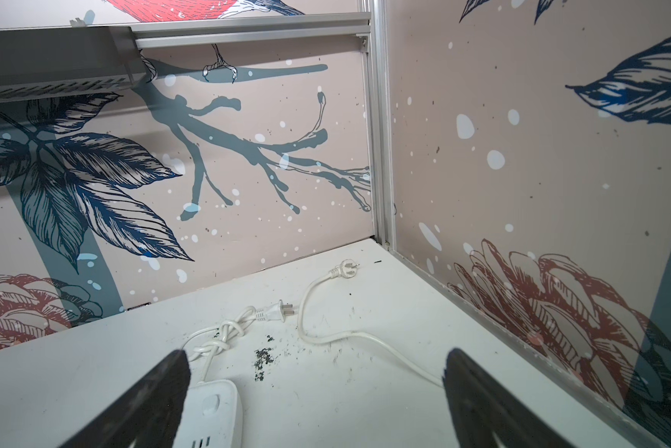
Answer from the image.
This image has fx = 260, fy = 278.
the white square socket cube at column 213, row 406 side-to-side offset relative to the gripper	10.1 centimeters to the left
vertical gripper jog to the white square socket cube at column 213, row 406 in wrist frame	18.8 centimeters down
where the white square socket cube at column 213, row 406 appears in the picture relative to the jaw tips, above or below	below
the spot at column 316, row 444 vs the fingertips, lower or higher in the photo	lower
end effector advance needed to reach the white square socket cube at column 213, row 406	8.8 centimeters
